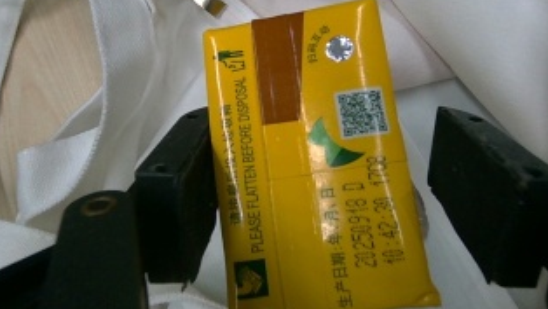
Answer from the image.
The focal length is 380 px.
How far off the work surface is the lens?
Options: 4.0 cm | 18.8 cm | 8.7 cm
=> 18.8 cm
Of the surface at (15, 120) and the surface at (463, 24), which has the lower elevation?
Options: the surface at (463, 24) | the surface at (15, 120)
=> the surface at (15, 120)
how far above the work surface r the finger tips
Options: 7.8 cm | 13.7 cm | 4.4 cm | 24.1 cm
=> 7.8 cm
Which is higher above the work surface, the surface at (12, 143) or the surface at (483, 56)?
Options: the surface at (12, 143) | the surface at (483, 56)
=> the surface at (483, 56)
